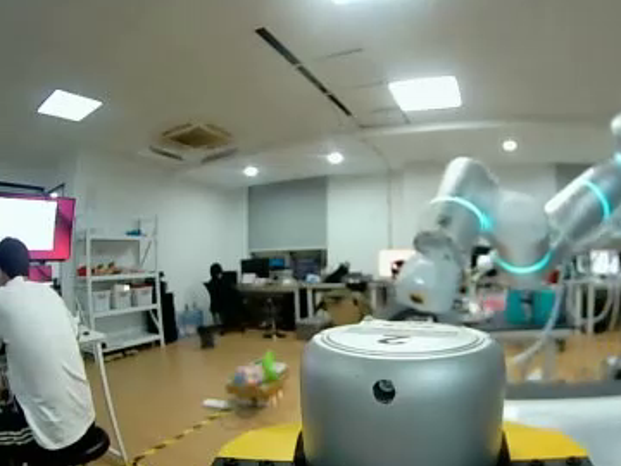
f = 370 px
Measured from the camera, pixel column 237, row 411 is 243cm away.
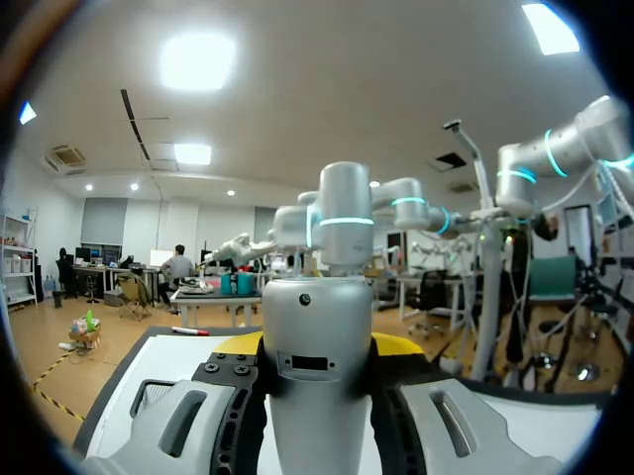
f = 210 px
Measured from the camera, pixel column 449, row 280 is 244cm away.
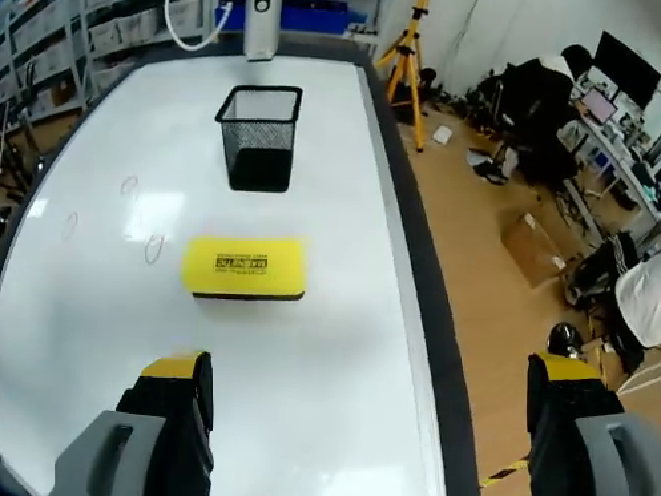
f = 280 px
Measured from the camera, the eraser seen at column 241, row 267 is 23cm away.
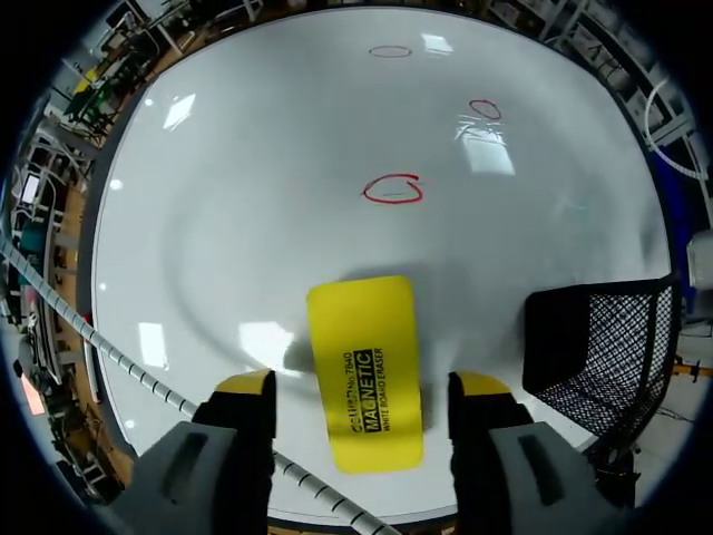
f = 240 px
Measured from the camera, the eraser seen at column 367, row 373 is 10cm away.
